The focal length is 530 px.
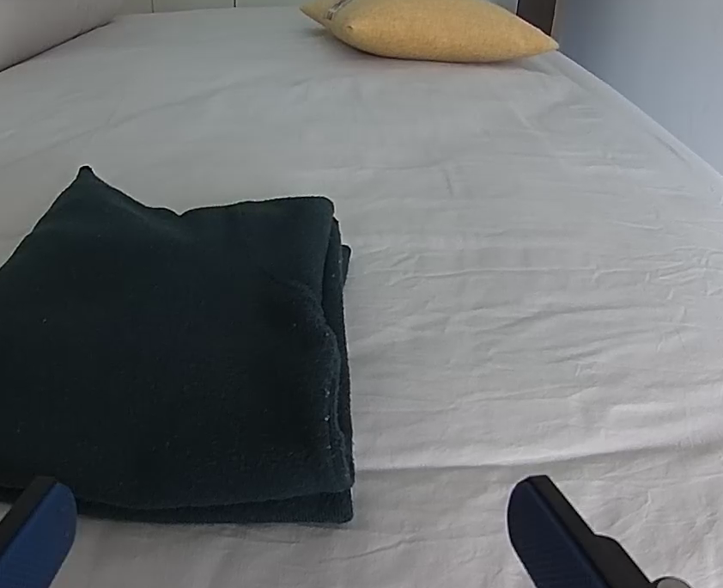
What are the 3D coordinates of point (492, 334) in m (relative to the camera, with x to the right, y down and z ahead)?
(0.093, 0.028, 0.369)

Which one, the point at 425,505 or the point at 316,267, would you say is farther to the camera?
the point at 316,267

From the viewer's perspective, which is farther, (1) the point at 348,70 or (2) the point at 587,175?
(1) the point at 348,70

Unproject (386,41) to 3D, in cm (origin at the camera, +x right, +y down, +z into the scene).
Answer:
(5.7, -46.0, 89.5)

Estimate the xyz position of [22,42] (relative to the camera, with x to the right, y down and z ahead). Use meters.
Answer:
(-0.840, -0.670, 1.049)

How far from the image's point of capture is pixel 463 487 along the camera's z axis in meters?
0.271

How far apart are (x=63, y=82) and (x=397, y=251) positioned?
0.820 meters

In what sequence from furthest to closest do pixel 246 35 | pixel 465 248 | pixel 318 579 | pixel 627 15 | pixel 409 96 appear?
pixel 627 15 > pixel 246 35 > pixel 409 96 > pixel 465 248 > pixel 318 579

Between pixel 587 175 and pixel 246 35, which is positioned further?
pixel 246 35

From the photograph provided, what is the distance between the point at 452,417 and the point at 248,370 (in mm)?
123

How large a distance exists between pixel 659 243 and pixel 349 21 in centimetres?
66.0

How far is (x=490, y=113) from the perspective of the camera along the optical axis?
0.773m

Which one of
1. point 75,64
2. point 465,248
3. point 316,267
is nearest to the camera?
point 316,267

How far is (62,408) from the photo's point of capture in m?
0.252

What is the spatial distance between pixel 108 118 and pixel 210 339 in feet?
1.794

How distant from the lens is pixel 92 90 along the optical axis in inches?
31.45

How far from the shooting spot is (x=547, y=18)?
8.671 feet

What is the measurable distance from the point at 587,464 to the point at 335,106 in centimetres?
60.5

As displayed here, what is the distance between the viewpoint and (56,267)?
334 millimetres

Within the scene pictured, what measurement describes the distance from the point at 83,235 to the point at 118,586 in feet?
0.861

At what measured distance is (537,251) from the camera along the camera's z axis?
464mm

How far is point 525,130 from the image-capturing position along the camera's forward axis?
28.86 inches

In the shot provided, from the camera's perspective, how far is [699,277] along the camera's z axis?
1.557 feet
